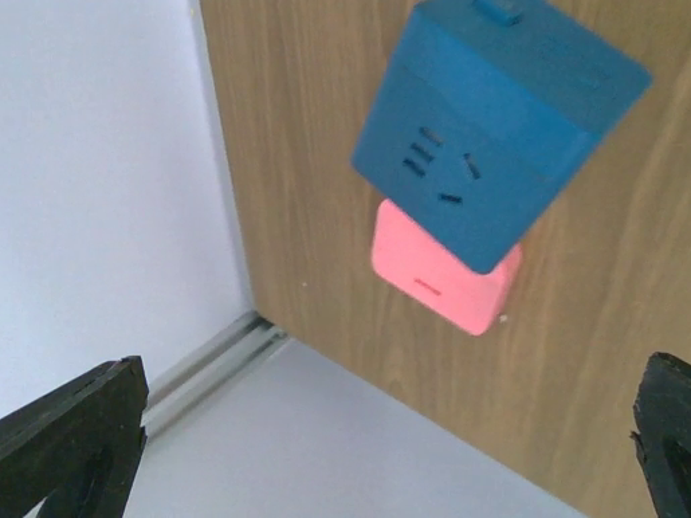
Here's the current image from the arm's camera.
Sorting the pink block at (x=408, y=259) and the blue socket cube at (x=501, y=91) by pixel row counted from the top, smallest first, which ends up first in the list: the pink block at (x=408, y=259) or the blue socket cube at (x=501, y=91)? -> the blue socket cube
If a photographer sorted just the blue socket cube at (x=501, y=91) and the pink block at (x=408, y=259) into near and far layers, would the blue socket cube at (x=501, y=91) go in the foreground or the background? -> the foreground
